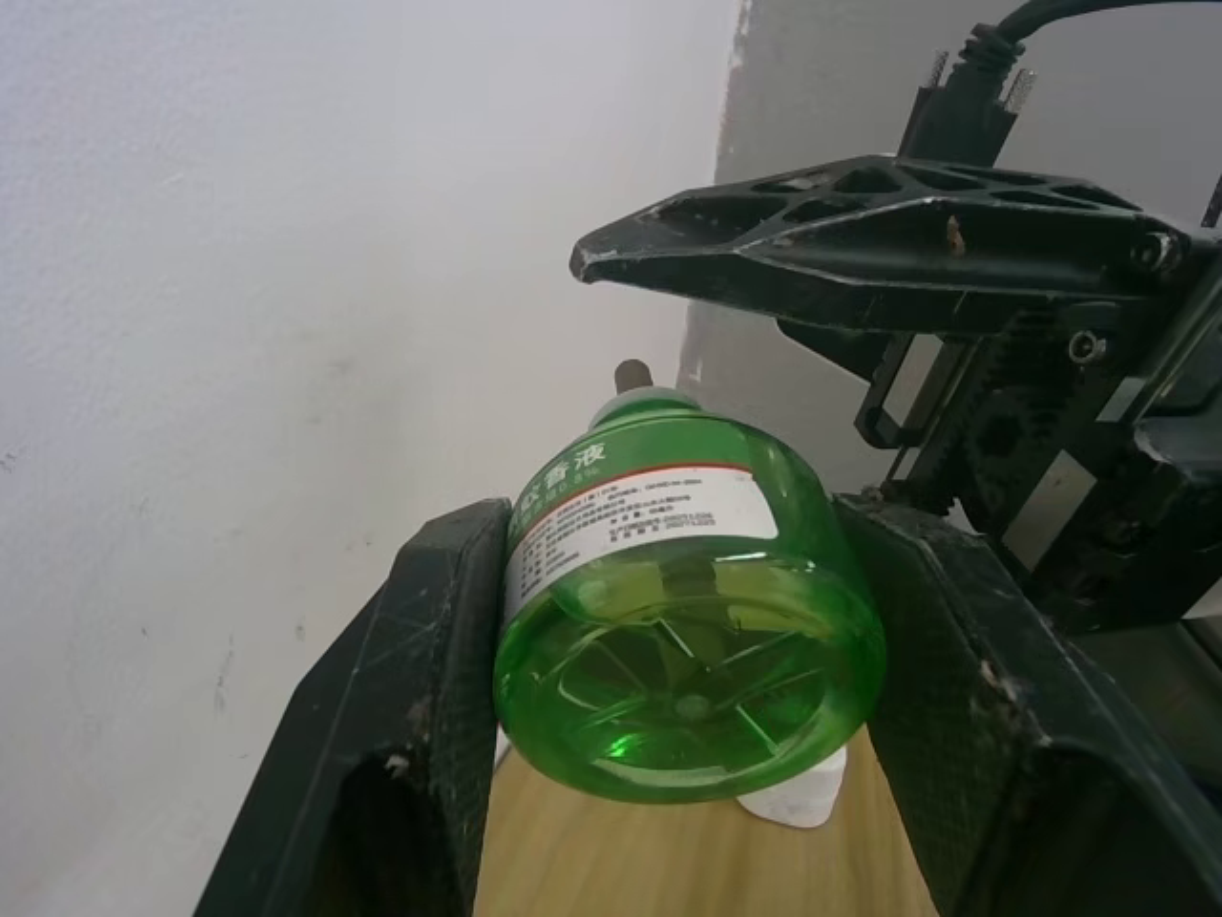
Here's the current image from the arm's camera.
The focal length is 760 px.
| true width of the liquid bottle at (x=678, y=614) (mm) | 37 |
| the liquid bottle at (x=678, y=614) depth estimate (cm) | 7.0 |
